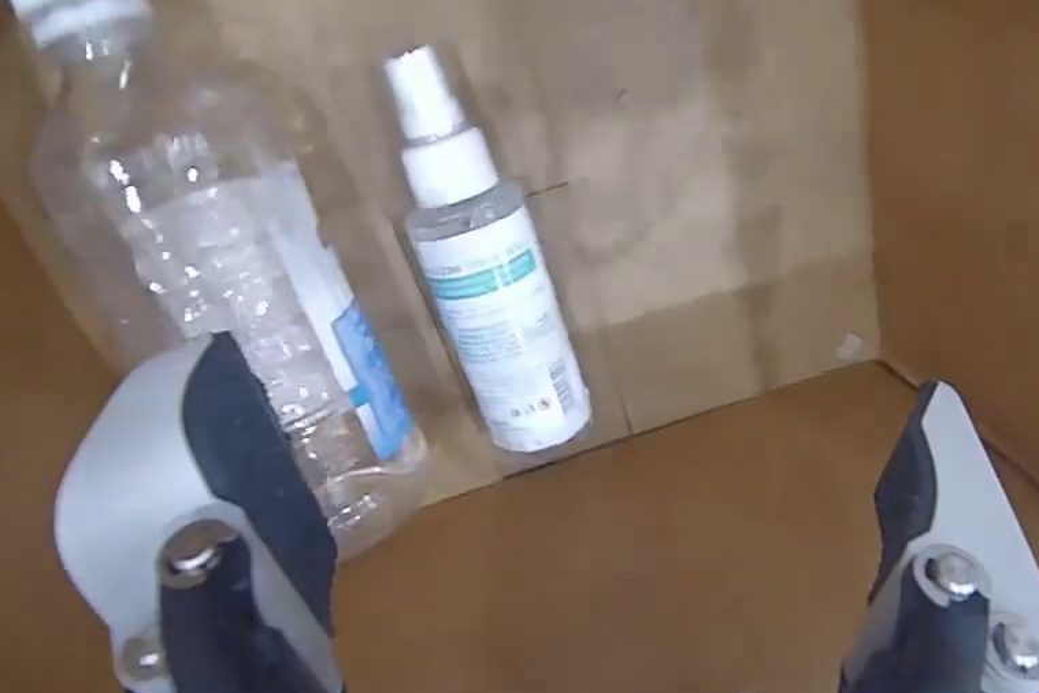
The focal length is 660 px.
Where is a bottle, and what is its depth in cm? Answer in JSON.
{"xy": [164, 171], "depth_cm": 16.6}
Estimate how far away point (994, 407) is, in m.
0.21
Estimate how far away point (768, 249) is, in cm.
25.4
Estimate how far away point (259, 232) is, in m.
0.17
